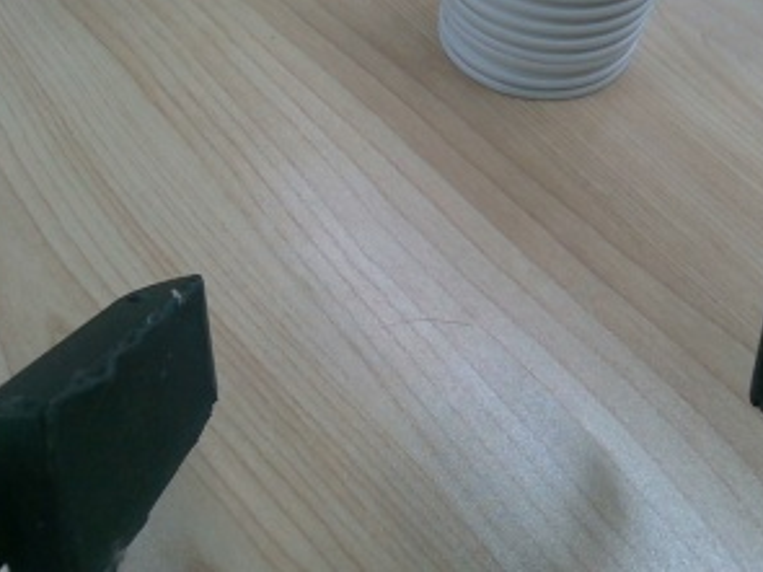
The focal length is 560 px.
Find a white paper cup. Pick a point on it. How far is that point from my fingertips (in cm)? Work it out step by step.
Where the fingertips would meet: pixel (475, 293), depth ≈ 11.2 cm
White paper cup: pixel (544, 9), depth ≈ 16.3 cm
Forward = object depth − fingertip depth = 16.3 − 11.2 = 5.1 cm
Right of the fingertips ≈ 2.4 cm
Down from the fingertips ≈ -8.0 cm
Straight-line distance = √(forward² + right² + down²) = √(5.1² + 2.4² + (-8.0)²) = 9.8 cm
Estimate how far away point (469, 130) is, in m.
0.184
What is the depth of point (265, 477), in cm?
12.8
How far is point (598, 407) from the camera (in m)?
0.139
